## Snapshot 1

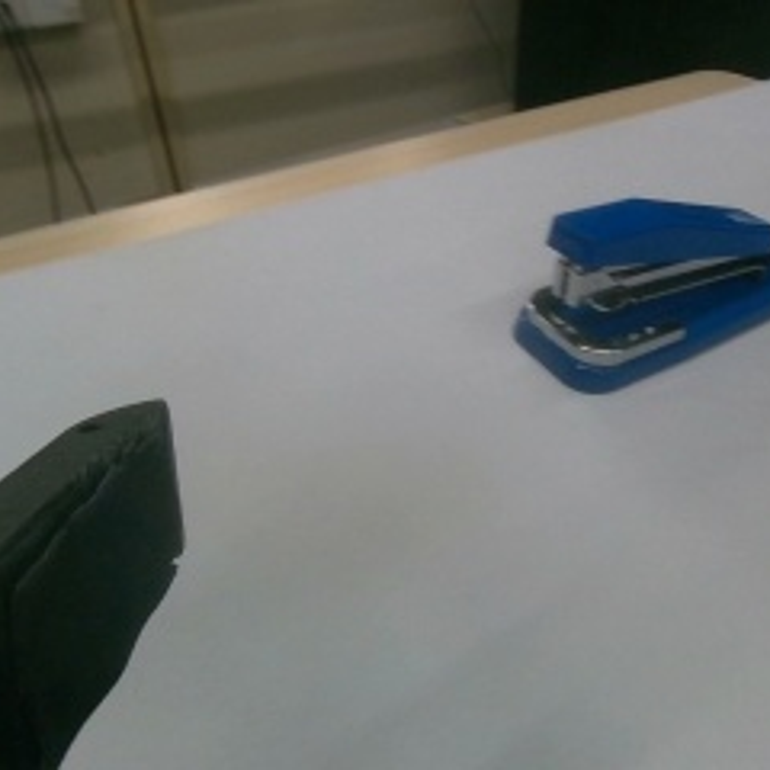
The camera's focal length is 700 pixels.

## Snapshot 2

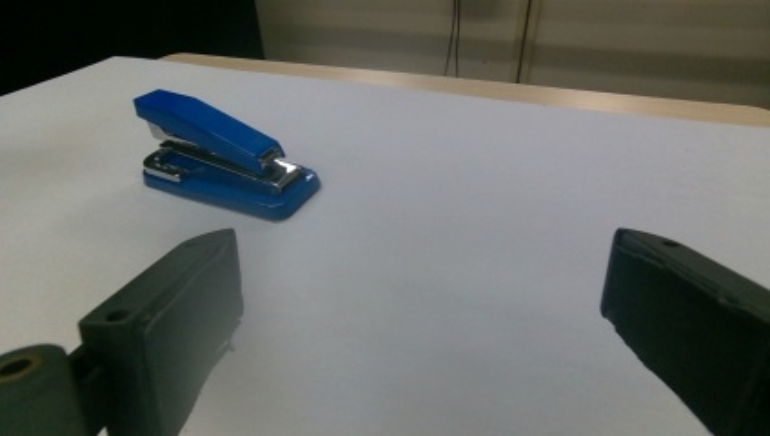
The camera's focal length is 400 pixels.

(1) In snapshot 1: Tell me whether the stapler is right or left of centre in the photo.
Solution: Right.
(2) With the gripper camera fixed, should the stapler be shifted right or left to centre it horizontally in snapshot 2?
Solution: Right.
